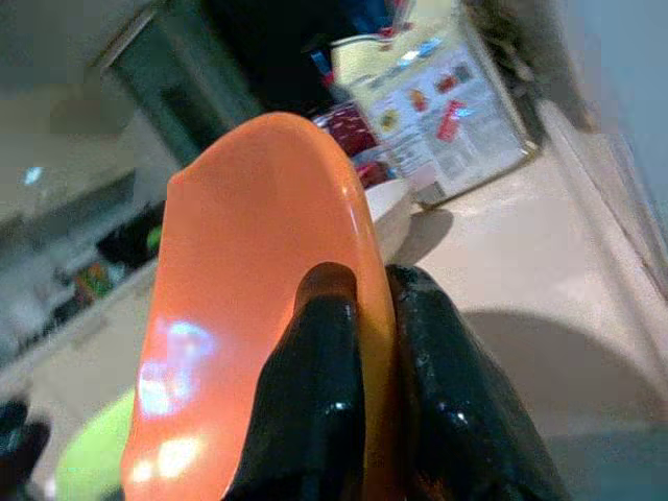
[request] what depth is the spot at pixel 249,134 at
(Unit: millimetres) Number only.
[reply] 142
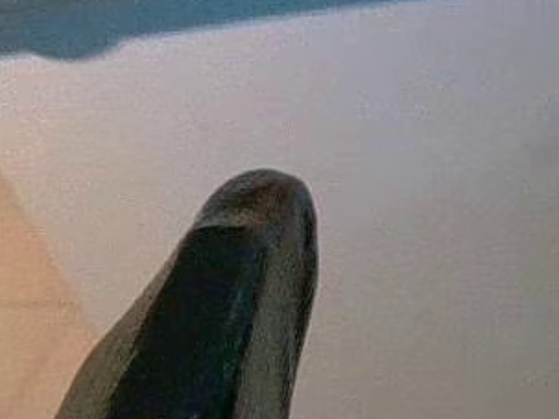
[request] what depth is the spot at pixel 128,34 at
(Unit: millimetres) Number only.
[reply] 534
